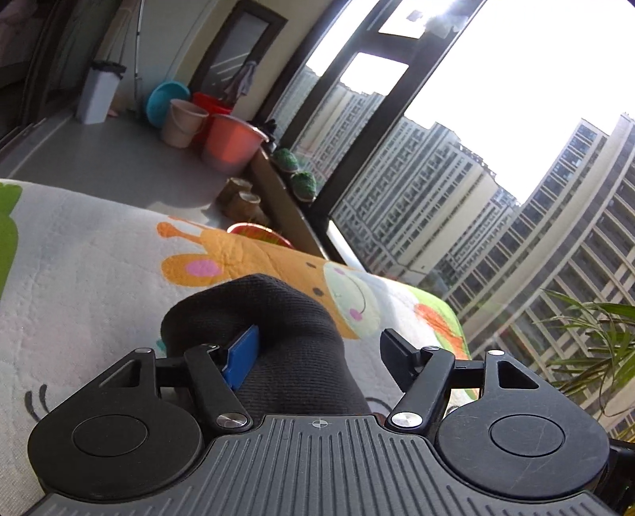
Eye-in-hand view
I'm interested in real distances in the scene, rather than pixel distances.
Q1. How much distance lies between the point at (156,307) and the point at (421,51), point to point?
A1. Around 1403 mm.

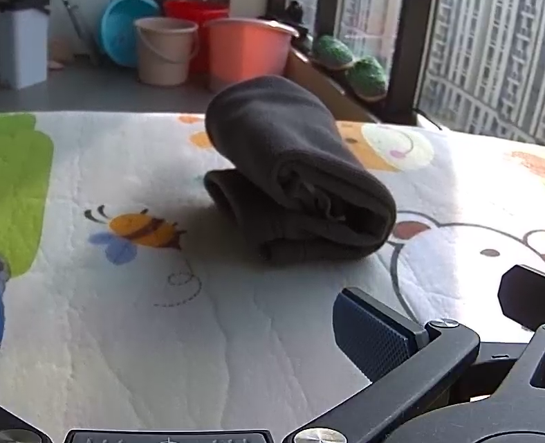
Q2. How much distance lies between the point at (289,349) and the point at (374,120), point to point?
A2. Around 1391 mm.

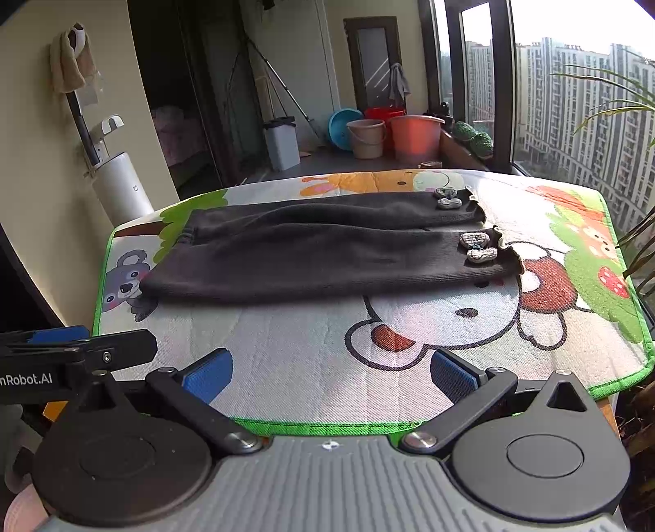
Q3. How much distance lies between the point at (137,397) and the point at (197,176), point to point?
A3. Around 2542 mm.

